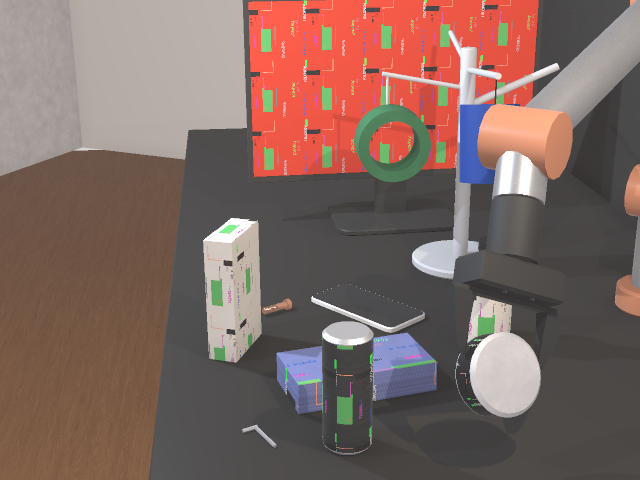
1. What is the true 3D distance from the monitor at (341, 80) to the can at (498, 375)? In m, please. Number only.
0.83
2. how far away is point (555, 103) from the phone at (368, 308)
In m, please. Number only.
0.44
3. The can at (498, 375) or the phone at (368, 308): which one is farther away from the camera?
phone
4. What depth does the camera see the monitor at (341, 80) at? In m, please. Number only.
1.66
